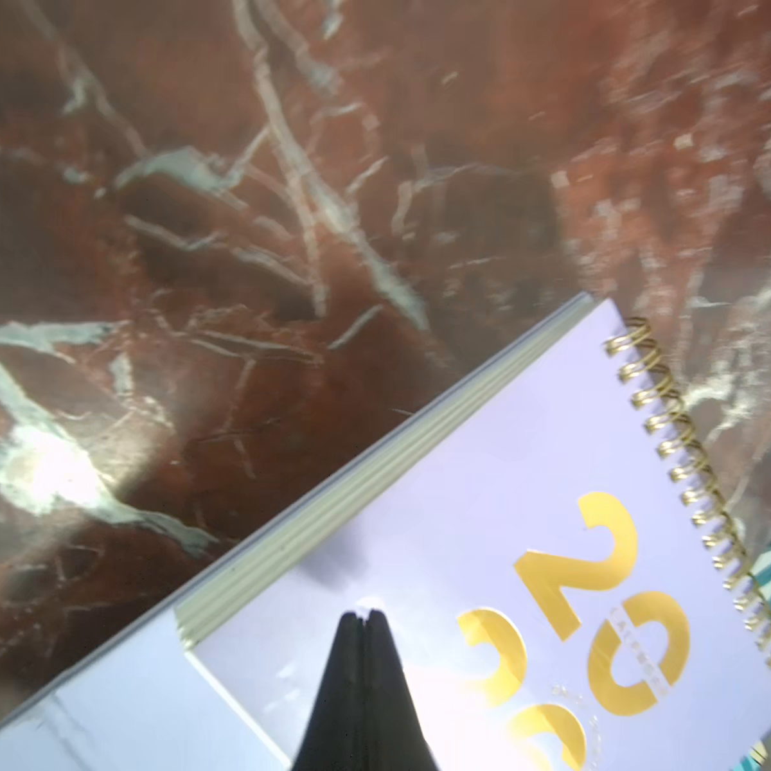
Query: Am I, at my fingertips, closer than 2 centimetres to the cover at (513, 534)? True or false?
Result: False
